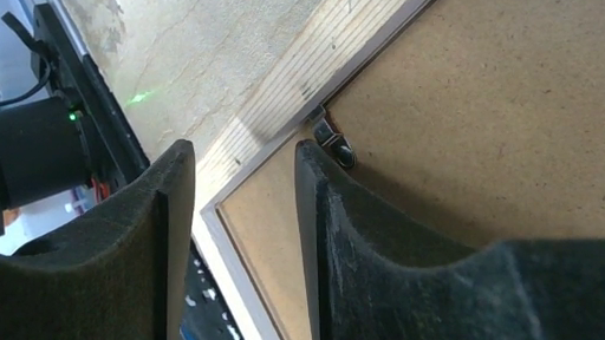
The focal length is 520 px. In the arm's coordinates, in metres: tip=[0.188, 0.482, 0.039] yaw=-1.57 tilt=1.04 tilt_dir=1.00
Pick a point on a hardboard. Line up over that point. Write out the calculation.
Hardboard: pixel (538, 118)
Spot straight below the gripper: (262, 143)
Offset right in the picture ≈ 0.071 m
Offset up in the picture ≈ 0.033 m
Picture right, in the arm's axes = (cos(yaw), sin(yaw)) = (cos(-1.57), sin(-1.57)) = (0.001, -1.000)
Picture up, in the arm's axes = (-sin(yaw), cos(yaw)) = (1.000, 0.001)
Move = offset right · picture right + offset up · picture up = 0.071 · (0.001, -1.000) + 0.033 · (1.000, 0.001) = (0.033, -0.071) m
New position = tip + move = (0.188, 0.482) + (0.033, -0.071) = (0.221, 0.411) m
Distance to move = √(0.033² + (-0.071)²) = 0.078 m
Lined up before moving (within 0.02 m)? 0.078 ≥ 0.02, so no
